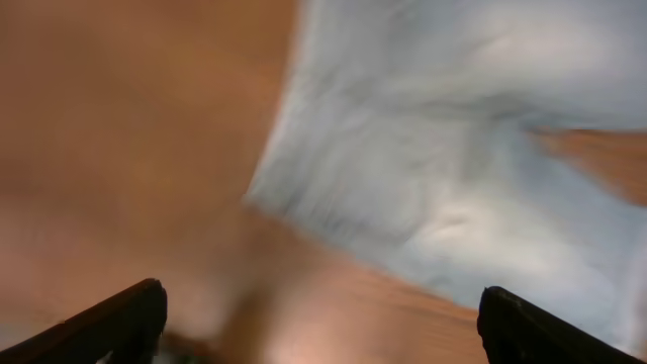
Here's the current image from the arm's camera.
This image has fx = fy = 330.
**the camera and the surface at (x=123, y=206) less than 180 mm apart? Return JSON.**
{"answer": false}

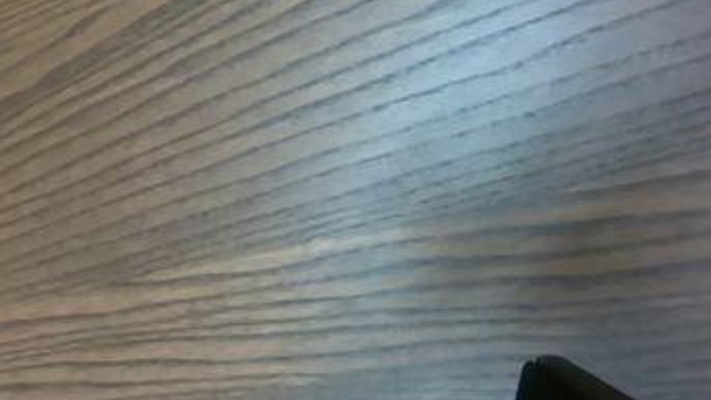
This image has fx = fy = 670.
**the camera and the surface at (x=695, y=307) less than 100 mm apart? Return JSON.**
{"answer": false}

